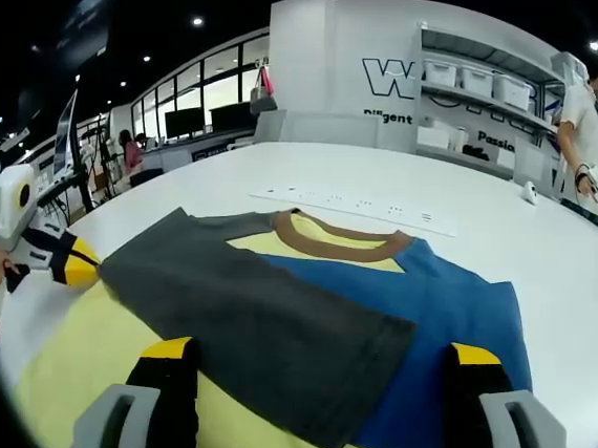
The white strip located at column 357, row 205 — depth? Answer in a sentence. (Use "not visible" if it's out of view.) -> The depth is 28.6 centimeters.
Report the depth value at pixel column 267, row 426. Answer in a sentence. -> Pixel column 267, row 426 sits about 6.8 centimeters away.
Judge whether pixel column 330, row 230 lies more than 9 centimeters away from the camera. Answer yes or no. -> Yes.
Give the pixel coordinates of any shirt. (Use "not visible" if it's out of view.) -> column 315, row 306
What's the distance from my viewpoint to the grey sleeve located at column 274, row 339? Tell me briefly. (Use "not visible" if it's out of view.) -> Roughly 11.1 centimeters.
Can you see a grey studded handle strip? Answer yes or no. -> No.
